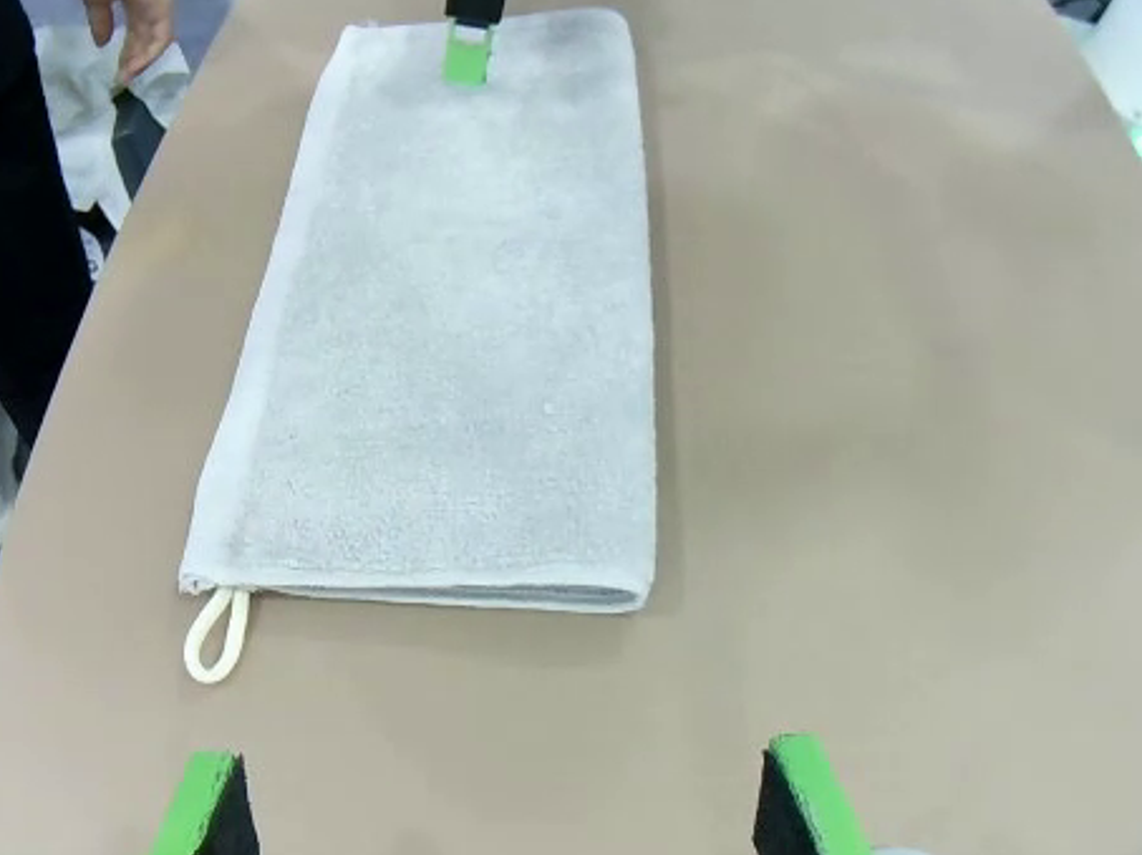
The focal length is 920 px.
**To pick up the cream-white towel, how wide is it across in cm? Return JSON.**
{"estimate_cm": 17.8}

